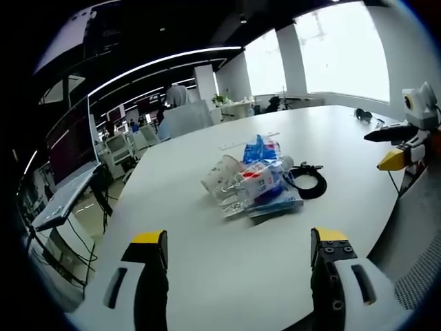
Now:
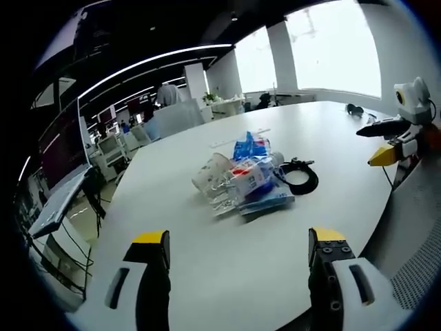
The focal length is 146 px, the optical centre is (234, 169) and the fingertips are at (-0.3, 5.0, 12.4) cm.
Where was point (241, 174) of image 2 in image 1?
[251, 177]
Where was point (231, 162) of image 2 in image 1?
[241, 164]
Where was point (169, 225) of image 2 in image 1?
[177, 225]
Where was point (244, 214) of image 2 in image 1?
[252, 216]
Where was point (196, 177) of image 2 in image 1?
[205, 179]
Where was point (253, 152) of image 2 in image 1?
[263, 156]
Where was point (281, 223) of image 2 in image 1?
[289, 226]
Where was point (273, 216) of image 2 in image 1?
[282, 220]
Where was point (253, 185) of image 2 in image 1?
[262, 188]
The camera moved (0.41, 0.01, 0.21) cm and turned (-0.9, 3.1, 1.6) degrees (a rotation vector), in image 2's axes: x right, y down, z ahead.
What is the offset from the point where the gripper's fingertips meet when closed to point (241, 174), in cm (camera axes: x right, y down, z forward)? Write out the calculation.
Same point in image 1: (251, 177)
Lens distortion: small
Without the rotation = (251, 177) rotated by (0.9, -3.1, -1.6) degrees = (243, 174)
Shift in x = 243 - 241 = 2 px, too small to triangulate
Estimated depth ≈ 26.2 cm
Right of the camera ≈ 1.1 cm
Down from the camera ≈ 0.9 cm
From the fingertips = (right, down, depth) - fingertips = (1.1, 0.9, 26.2) - (-0.3, 5.0, 12.4) = (1.4, -4.1, 13.8) cm
Is that point where the fingertips would close? no
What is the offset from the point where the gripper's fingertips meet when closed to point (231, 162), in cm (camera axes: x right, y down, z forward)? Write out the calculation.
Same point in image 1: (241, 164)
Lens distortion: small
Without the rotation = (241, 164) rotated by (0.9, -3.1, -1.6) degrees = (233, 162)
Shift in x = 233 - 231 = 2 px, too small to triangulate
Estimated depth ≈ 31.4 cm
Right of the camera = (x - centre x) * depth / focal length = (231 - 234) * 31.4 / 146 = -0.6 cm
Down from the camera = (y - centre y) * depth / focal length = (162 - 169) * 31.4 / 146 = -1.5 cm
From the fingertips = (right, down, depth) - fingertips = (-0.6, -1.5, 31.4) - (-0.3, 5.0, 12.4) = (-0.3, -6.5, 19.0) cm
Is that point where the fingertips would close? no
